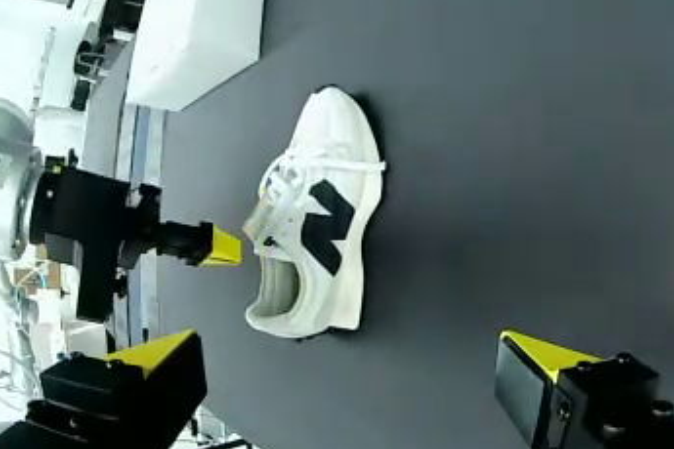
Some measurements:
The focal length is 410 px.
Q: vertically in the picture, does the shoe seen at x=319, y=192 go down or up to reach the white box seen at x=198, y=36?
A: up
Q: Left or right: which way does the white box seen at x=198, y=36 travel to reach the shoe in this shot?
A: right
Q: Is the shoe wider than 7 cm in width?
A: yes
